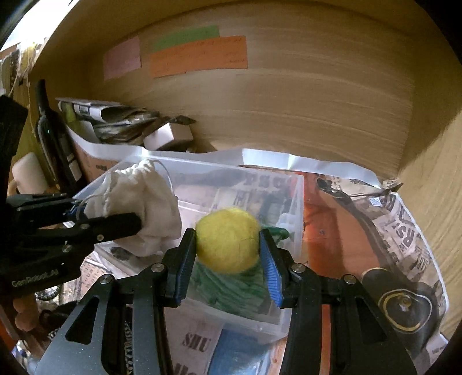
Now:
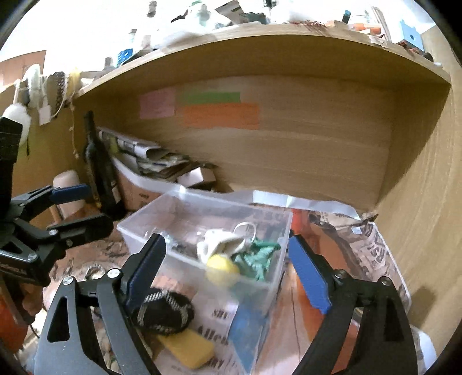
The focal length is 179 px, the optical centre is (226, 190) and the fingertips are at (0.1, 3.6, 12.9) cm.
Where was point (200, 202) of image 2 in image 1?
[169, 167]
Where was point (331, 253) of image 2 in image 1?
[353, 233]
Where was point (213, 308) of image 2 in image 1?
[184, 331]
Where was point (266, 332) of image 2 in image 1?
[265, 369]
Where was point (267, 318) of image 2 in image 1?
[267, 350]
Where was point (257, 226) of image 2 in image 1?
[250, 197]
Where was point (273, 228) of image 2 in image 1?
[272, 199]
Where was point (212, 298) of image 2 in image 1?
[183, 314]
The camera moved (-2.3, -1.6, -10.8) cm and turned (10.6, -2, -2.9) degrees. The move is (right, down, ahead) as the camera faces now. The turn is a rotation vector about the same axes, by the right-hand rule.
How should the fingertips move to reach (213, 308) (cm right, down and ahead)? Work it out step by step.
In image 1: (184, 331)
Lens distortion: too large to triangulate
Depth by eye ≈ 20.4 cm
Right of the camera ≈ -1.8 cm
Down from the camera ≈ 16.1 cm
From the fingertips = (right, down, depth) − fingertips = (-1.8, 16.1, 20.4) − (0.1, 3.6, 12.9) = (-1.9, 12.5, 7.5) cm
Between the fingers? no
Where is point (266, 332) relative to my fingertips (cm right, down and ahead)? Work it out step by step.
In image 1: (265, 369)
Lens distortion: too large to triangulate
Depth by eye ≈ 16.5 cm
Right of the camera ≈ 4.9 cm
Down from the camera ≈ 17.5 cm
From the fingertips = (right, down, depth) − fingertips = (4.9, 17.5, 16.5) − (0.1, 3.6, 12.9) = (4.8, 13.9, 3.6) cm
Between the fingers? no
